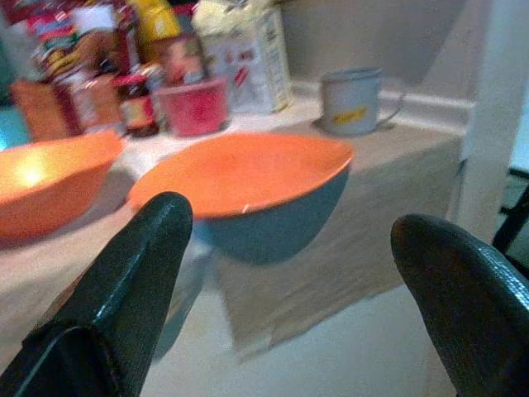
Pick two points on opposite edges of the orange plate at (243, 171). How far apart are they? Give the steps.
Physical span ≈ 22.9 cm
Endpoints: (129, 194), (353, 151)
Span in pixels = sqrt((353 - 129)^2 + (194 - 151)^2) = 228 px
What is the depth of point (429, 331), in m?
0.09
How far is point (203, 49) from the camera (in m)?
0.64
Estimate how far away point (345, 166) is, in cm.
32.1
